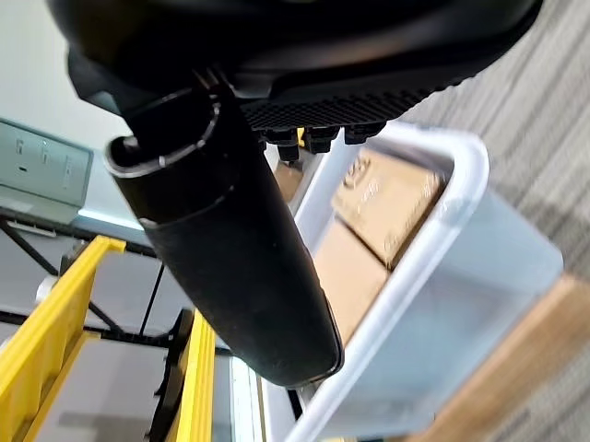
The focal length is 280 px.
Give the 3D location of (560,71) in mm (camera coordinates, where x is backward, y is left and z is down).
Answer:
(-717, -697, -418)

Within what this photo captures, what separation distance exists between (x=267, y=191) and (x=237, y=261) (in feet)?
0.060

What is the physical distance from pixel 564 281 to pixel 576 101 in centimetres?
52.7

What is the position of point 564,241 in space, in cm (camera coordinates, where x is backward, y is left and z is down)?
(-59.9, -58.5, 2.5)

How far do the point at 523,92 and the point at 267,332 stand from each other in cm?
106.7

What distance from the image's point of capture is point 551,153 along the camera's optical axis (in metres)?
0.679

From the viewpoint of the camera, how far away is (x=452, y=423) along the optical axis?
1.618 feet

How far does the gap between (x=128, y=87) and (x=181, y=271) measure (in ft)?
0.129

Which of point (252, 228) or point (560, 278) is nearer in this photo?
point (252, 228)

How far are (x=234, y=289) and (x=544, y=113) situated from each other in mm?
992

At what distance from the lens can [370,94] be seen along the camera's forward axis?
0.198 ft

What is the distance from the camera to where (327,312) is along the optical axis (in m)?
0.089

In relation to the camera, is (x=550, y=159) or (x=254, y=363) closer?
(x=254, y=363)

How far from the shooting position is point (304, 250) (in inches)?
3.15

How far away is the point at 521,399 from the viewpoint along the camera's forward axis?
47.5 centimetres

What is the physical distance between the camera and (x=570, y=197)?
2.019 ft

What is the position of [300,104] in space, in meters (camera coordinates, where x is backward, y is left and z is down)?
(-0.063, -0.001, -0.029)

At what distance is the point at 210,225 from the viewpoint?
2.38 inches

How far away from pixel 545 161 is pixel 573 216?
16.9 centimetres

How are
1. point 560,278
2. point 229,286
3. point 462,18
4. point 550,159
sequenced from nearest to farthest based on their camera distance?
1. point 462,18
2. point 229,286
3. point 560,278
4. point 550,159

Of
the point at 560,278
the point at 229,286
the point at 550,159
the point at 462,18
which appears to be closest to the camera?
the point at 462,18

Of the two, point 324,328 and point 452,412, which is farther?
point 452,412

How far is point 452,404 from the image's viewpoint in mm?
480
